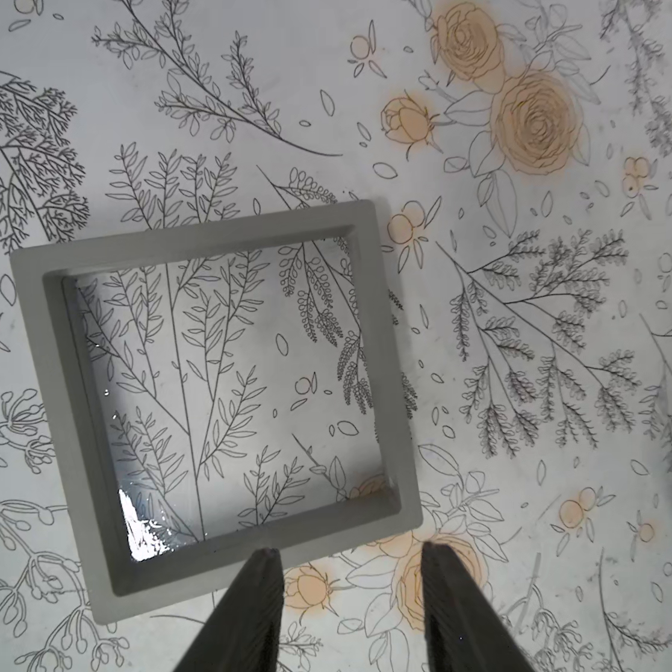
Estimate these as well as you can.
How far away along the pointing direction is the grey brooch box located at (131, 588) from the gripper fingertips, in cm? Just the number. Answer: 1.8
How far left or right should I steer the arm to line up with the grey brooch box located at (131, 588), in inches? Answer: 2.7 to the left
